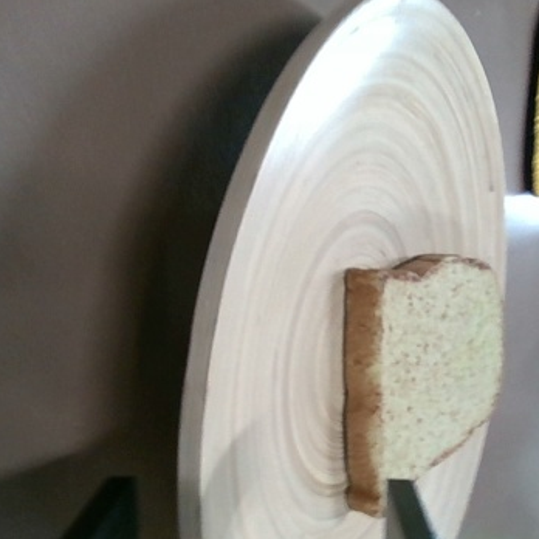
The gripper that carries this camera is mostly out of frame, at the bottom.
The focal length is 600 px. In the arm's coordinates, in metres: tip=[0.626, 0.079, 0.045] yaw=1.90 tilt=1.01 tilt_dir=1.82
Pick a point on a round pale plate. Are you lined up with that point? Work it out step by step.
Round pale plate: at (370, 169)
Where the gripper would land if lowered straight down: (218, 514)
Offset right in the image ≈ 0.117 m
Offset up in the image ≈ 0.103 m
Image right, in the arm's axes = (cos(yaw), sin(yaw)) = (cos(1.90), sin(1.90)) = (-0.323, 0.946)
Image up, in the arm's axes = (-sin(yaw), cos(yaw)) = (-0.946, -0.323)
Move = offset right × image right + offset up × image up = 0.117 × (-0.323, 0.946) + 0.103 × (-0.946, -0.323) = (-0.135, 0.077) m
Goal = tip + move = (0.626, 0.079) + (-0.135, 0.077) = (0.491, 0.156) m
Length of the move = √((-0.135)² + 0.077²) = 0.155 m
Lined up (within 0.02 m)? 0.155 ≥ 0.02, so no
